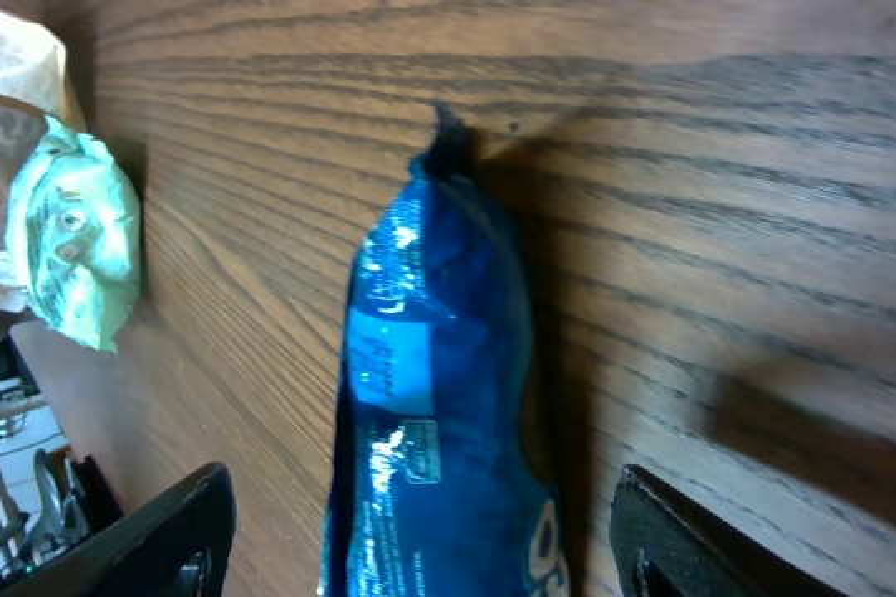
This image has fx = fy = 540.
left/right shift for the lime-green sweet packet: 17.9 centimetres left
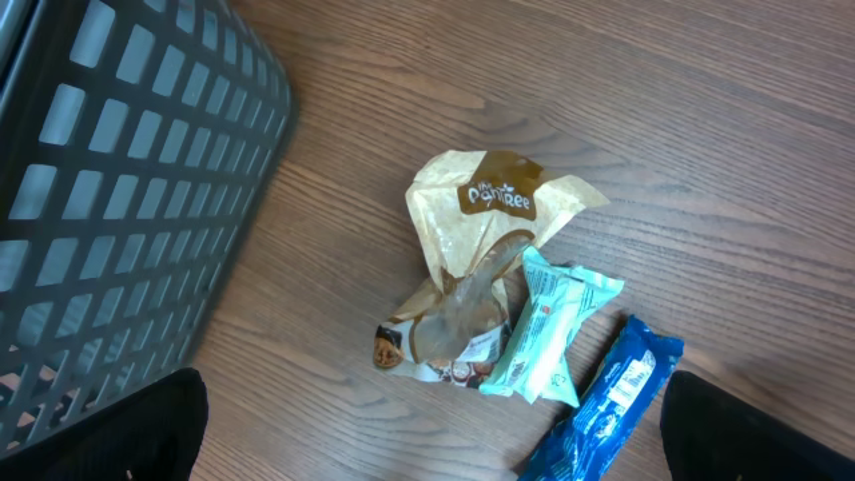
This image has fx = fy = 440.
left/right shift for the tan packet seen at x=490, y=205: 4.4 centimetres right
